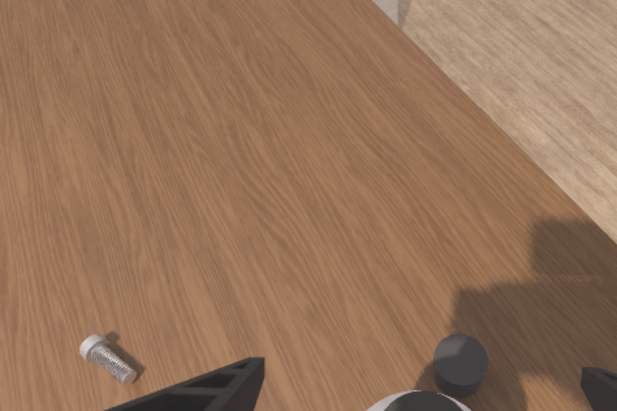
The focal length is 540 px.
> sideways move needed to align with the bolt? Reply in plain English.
The left/right gap between the gripper fingers and the bolt measures 166 mm to the left.
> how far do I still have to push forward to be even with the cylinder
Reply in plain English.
For the fingertips to be even with the cylinder, the arm must advance 177 mm.
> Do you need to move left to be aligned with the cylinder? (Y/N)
N
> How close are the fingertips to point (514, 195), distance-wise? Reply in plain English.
Point (514, 195) sits 299 mm from the gripper's fingertips.
